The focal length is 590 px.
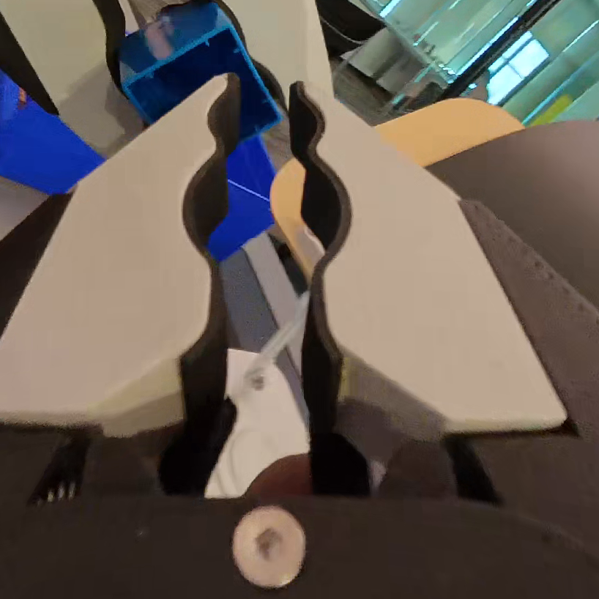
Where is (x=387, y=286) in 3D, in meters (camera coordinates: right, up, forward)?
(0.012, 0.003, 0.082)

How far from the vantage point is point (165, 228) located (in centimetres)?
8.7

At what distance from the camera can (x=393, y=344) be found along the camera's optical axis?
76mm

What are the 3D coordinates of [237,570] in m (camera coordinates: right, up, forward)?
(-0.005, -0.021, 0.056)

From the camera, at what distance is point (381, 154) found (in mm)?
102

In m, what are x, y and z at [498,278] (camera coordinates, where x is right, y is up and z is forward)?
(0.027, 0.004, 0.084)

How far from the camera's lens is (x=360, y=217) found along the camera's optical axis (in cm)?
9.1

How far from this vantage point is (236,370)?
56.0 cm

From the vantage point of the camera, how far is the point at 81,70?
158mm

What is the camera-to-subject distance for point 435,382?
0.073 m

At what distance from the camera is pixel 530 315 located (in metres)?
0.081

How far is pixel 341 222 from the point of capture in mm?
91
